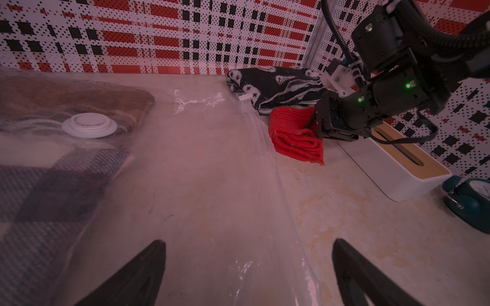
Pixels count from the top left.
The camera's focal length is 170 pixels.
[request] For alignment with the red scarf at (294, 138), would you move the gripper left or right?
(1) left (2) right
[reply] (2)
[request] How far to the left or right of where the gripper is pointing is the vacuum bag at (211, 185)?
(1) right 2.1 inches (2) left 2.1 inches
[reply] (2)
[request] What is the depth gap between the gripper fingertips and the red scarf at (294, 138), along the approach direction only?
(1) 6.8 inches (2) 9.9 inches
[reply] (2)
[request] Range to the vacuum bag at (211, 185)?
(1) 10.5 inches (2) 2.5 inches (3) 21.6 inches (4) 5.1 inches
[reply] (1)
